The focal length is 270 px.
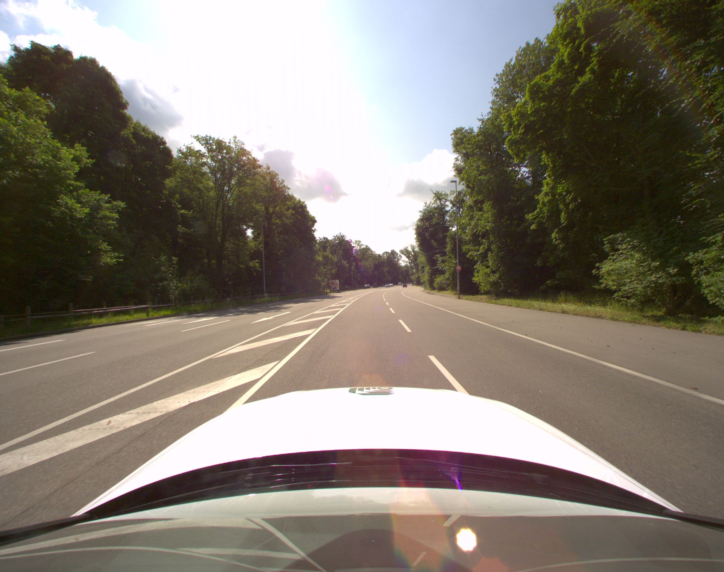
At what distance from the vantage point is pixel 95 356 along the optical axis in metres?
6.27

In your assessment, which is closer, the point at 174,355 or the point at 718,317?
the point at 174,355

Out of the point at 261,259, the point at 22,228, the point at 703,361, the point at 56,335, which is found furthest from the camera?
the point at 261,259

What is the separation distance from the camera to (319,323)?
10768mm

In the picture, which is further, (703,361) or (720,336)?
(720,336)

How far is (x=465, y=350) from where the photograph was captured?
20.0 ft

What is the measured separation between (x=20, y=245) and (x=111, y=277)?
20.7ft

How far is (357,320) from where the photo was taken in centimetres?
1152

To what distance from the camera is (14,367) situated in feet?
17.9

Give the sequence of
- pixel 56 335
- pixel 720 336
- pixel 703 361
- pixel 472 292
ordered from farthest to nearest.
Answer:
1. pixel 472 292
2. pixel 56 335
3. pixel 720 336
4. pixel 703 361

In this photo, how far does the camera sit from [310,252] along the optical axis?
4004cm

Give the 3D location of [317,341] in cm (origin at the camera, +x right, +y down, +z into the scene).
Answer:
(-134, 153, 729)

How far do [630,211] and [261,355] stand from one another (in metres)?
15.3

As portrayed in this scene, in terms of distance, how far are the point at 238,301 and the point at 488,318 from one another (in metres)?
19.5

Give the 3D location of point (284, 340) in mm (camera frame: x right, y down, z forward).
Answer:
(-2328, 1551, 7649)

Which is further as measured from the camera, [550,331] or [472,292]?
[472,292]

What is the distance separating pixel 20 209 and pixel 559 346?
21.3 meters

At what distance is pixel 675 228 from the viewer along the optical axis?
11156mm

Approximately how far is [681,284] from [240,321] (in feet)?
56.0

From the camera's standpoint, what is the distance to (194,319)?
44.8ft

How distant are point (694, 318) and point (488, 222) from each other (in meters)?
18.8

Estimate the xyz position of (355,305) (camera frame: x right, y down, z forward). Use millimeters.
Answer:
(-831, 1544, 20541)

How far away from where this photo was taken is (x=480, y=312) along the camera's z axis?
13818 millimetres
